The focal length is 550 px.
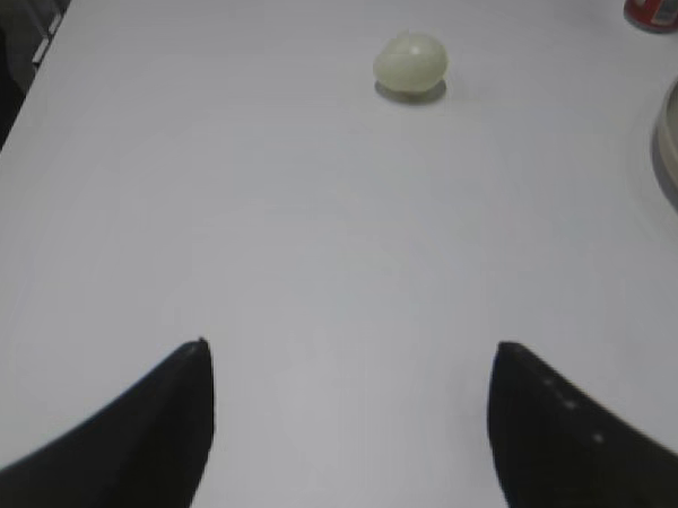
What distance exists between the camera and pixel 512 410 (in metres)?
0.11

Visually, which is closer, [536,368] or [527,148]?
[536,368]

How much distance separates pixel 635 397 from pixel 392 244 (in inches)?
6.91

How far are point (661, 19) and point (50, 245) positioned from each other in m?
0.55

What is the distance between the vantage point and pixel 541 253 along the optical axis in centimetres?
38.7

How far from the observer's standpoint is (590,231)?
396 millimetres

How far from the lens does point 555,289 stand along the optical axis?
1.218ft

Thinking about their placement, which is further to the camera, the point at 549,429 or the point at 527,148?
the point at 527,148

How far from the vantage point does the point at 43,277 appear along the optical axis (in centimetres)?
38.6

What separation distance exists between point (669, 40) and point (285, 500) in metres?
0.51

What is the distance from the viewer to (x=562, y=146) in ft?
1.45

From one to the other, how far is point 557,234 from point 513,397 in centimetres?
31.7

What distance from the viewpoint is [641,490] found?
0.227 feet

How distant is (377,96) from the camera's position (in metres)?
0.48

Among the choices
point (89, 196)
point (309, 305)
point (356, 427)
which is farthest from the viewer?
point (89, 196)

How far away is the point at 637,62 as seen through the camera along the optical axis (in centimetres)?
49.5

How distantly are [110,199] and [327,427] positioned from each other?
0.24 m

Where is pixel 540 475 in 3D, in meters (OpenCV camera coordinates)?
(0.034, 0.037, 0.095)

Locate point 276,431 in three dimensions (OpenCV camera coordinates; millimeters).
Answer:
(-36, 103, 325)

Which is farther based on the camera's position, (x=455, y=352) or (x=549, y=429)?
(x=455, y=352)

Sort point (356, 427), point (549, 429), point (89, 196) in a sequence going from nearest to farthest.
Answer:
1. point (549, 429)
2. point (356, 427)
3. point (89, 196)

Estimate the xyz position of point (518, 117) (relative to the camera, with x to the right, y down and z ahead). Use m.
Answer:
(0.149, -0.114, 0.461)

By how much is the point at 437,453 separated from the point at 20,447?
23.7cm
